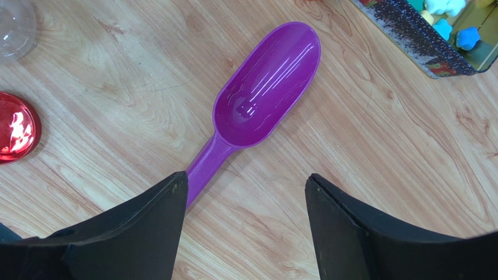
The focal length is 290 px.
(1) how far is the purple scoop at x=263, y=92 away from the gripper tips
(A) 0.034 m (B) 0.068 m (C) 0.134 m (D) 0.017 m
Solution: (C)
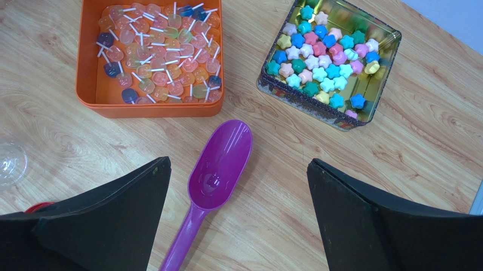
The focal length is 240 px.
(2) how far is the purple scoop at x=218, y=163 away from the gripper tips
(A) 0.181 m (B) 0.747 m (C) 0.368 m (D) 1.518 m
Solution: (A)
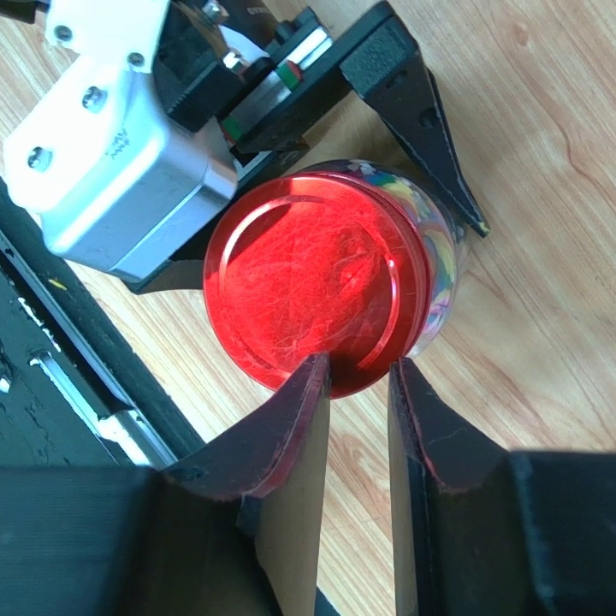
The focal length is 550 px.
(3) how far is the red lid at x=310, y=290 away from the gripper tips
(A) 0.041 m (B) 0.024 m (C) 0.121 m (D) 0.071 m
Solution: (B)
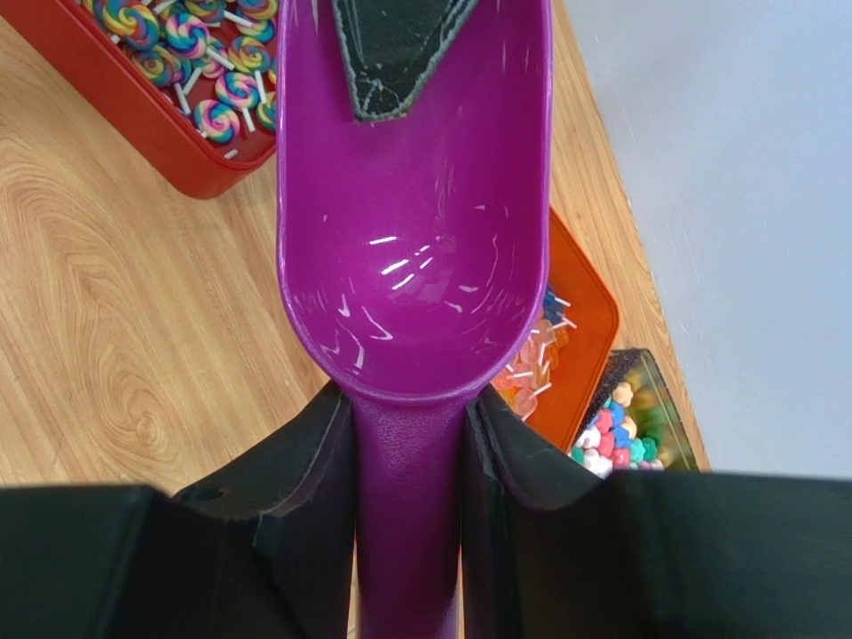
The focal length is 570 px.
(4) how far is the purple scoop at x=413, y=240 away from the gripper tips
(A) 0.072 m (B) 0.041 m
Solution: (B)
